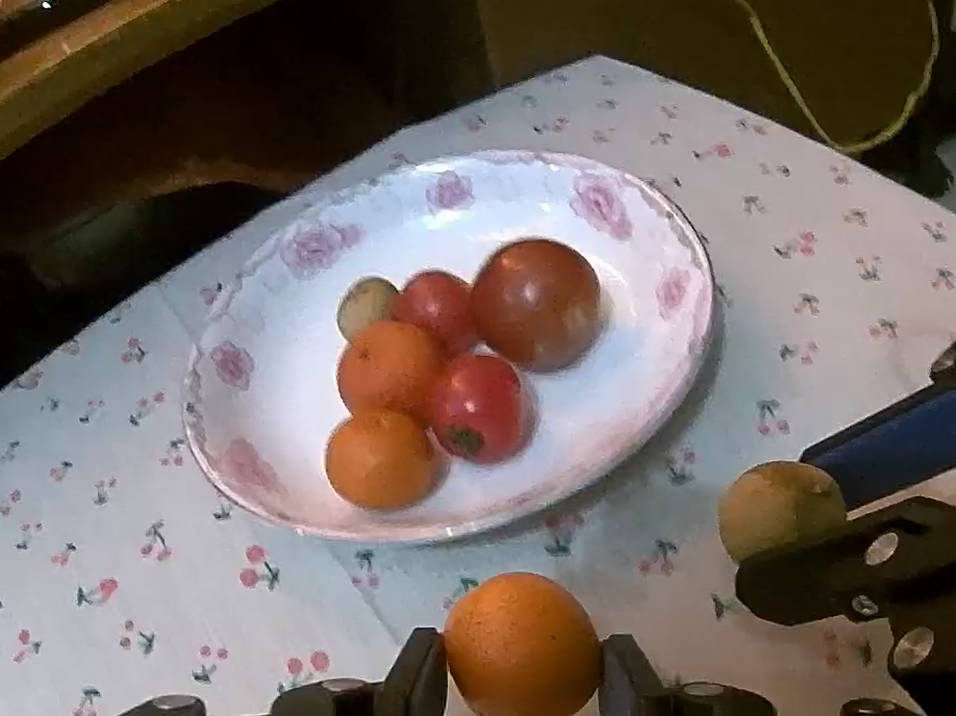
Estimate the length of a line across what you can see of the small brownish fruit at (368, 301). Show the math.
Physical span ≈ 2.4 cm
Edges: (336, 321), (395, 286)
Apparent span = sqrt((395 - 336)^2 + (321 - 286)^2) = 69 px
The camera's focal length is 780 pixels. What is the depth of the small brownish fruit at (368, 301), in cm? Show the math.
Depth = focal length * physical span / apparent span = 780 * 2.4 / 69 = 27.1 cm
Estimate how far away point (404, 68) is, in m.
0.453
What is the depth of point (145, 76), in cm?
39.2
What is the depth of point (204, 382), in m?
0.255
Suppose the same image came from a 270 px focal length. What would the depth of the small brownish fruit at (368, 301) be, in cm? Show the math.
Depth = focal length * physical span / apparent span = 270 * 2.4 / 69 = 9.4 cm
